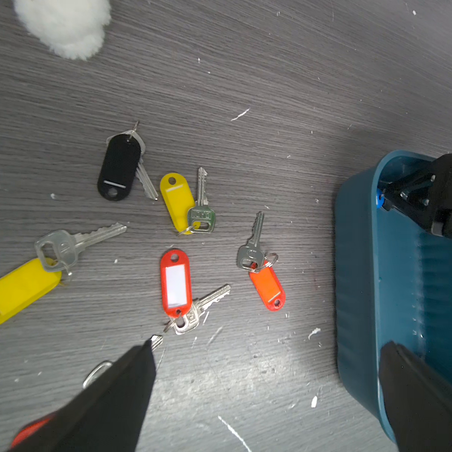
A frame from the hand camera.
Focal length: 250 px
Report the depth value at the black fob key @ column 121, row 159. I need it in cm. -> 19.0 centimeters
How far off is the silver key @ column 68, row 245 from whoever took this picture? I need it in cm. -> 17.3 centimeters
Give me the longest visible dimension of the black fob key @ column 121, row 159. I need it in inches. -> 2.0 inches
